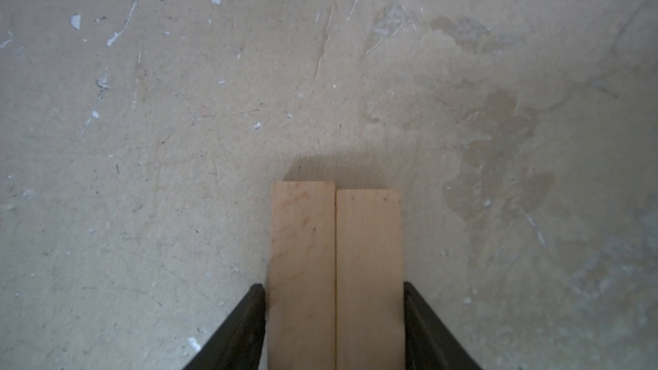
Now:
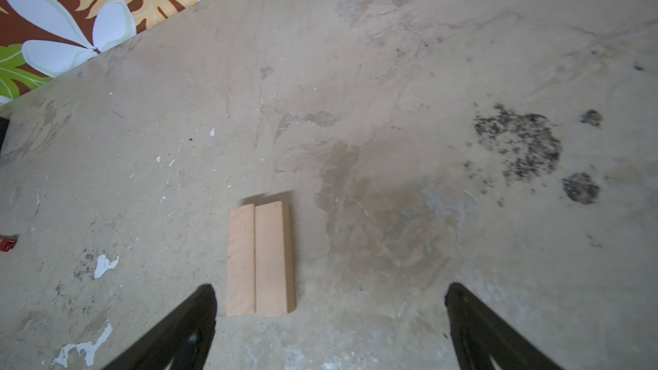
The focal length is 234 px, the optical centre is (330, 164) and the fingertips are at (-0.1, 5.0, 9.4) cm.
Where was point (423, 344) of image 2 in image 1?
out of view
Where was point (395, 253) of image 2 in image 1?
[586, 316]
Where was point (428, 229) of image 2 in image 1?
[646, 287]
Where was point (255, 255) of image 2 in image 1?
[336, 295]
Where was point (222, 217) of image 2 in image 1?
[241, 187]
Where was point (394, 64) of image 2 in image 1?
out of view
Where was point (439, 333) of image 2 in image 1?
out of view
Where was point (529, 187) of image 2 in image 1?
out of view
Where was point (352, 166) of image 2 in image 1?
[521, 146]
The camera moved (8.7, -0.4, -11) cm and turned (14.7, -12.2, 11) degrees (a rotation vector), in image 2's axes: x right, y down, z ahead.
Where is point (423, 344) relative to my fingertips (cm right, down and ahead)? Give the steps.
In image 1: out of view, so can't triangulate
Depth ≈ 14.5 cm
Right of the camera ≈ 5.8 cm
Down from the camera ≈ 10.5 cm
From the fingertips = (right, down, depth) − fingertips = (5.8, 10.5, 14.5) − (-0.1, 5.0, 9.4) = (5.9, 5.5, 5.1) cm
Would the fingertips close on that exact spot? no
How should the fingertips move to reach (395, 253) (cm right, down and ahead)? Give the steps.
In image 1: (586, 316)
Lens distortion: small
With the camera's turn undone = (586, 316) rotated by (-14.7, 12.2, -11) degrees = (900, 416)
Disparity in x = 900 − 395 = 505 px
Pixels from centre = 900 − 330 = 570 px
Depth = (focal length × move right − pixels from centre × move ahead) / disparity = (234 × 8.7 − 570 × (-11)) / 505 = (2035.8 − (-6270)) / 505 = 8305.8 / 505 = 16.4 cm
Right of the camera ≈ 4.6 cm
Down from the camera ≈ 5.8 cm
From the fingertips = (right, down, depth) − fingertips = (4.6, 5.8, 16.4) − (-0.1, 5.0, 9.4) = (4.7, 0.8, 7.0) cm
Would the fingertips close on that exact spot? no
